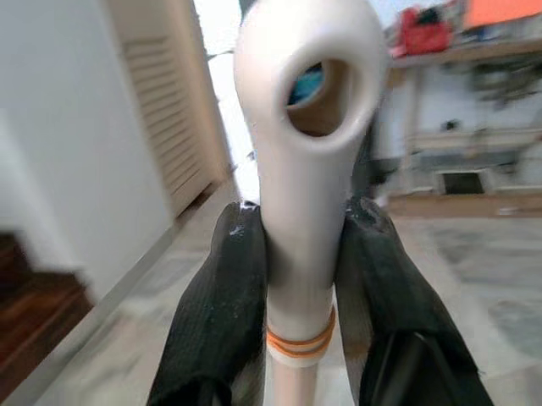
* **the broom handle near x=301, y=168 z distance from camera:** 67 mm
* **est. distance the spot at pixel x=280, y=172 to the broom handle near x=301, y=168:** 5 mm
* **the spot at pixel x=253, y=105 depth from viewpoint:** 63 mm
